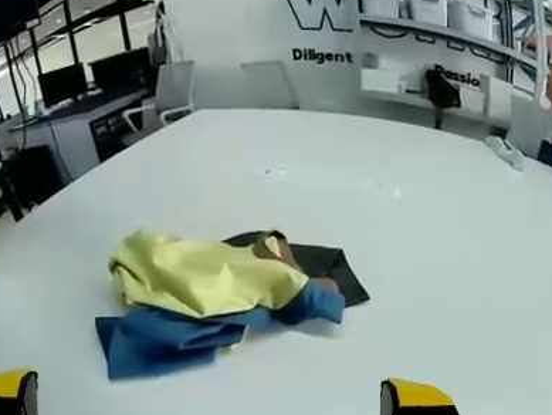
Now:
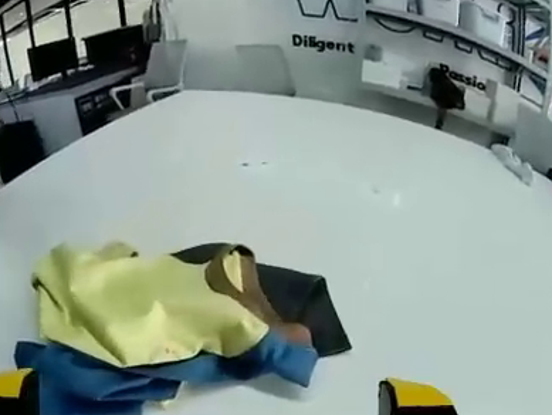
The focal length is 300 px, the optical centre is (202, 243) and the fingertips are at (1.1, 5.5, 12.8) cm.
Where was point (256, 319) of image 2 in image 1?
[298, 272]
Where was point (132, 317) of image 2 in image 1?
[208, 276]
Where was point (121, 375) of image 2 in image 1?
[198, 325]
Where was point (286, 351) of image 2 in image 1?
[322, 295]
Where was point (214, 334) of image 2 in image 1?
[268, 289]
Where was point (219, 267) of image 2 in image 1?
[262, 245]
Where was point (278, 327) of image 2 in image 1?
[314, 279]
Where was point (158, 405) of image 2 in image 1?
[227, 350]
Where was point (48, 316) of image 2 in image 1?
[132, 287]
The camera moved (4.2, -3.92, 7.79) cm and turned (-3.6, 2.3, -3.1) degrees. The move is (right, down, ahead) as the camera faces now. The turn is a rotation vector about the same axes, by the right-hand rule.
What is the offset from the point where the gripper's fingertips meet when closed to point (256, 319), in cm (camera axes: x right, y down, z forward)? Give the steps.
In image 1: (298, 272)
Lens distortion: small
Without the rotation = (298, 272) rotated by (3.6, -2.3, 3.1) degrees = (283, 258)
Disparity in y = 258 - 319 = -61 px
Pixels from centre = 258 - 243 = 15 px
Depth = (focal length * move down - pixels from centre * move ahead) / disparity = (300 * (-3.92) - 15 * 7.79) / (-61) = (-1176 - 116.85) / (-61) = -1292.85 / (-61) = 21.2 cm
Right of the camera = (x - centre x) * depth / focal length = (256 - 202) * 21.2 / 300 = 3.8 cm
Down from the camera = (y - centre y) * depth / focal length = (319 - 243) * 21.2 / 300 = 5.4 cm
From the fingertips = (right, down, depth) - fingertips = (3.8, 5.4, 21.2) - (1.1, 5.5, 12.8) = (2.7, -0.1, 8.4) cm
Is that point where the fingertips would close? no
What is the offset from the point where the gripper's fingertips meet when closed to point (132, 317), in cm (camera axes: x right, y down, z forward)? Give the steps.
In image 1: (208, 276)
Lens distortion: small
Without the rotation = (208, 276) rotated by (3.6, -2.3, 3.1) degrees = (195, 257)
Disparity in x = 195 - 132 = 63 px
Pixels from centre = 195 - 202 = -7 px
Depth = (focal length * move right - pixels from centre * move ahead) / disparity = (300 * 4.2 - (-7) * 7.79) / 63 = (1260 - (-54.53)) / 63 = 1314.53 / 63 = 20.9 cm
Right of the camera ≈ -5.1 cm
Down from the camera ≈ 5.3 cm
From the fingertips = (right, down, depth) - fingertips = (-5.1, 5.3, 20.9) - (1.1, 5.5, 12.8) = (-6.2, -0.2, 8.1) cm
Is that point where the fingertips would close? no
